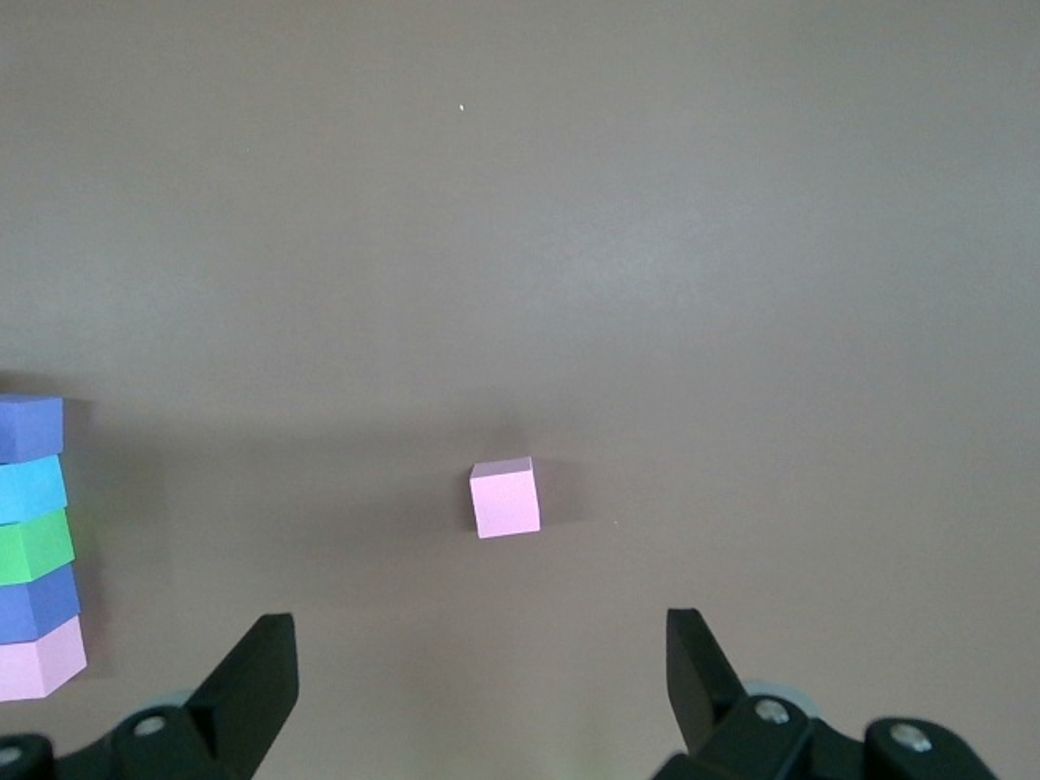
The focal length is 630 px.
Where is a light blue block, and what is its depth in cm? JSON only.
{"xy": [30, 486], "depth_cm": 62.7}
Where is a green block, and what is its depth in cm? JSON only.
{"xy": [38, 545], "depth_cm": 63.2}
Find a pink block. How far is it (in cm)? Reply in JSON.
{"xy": [504, 491], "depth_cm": 60.3}
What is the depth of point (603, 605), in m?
0.672
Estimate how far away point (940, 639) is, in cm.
66.8
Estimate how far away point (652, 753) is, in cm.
68.9
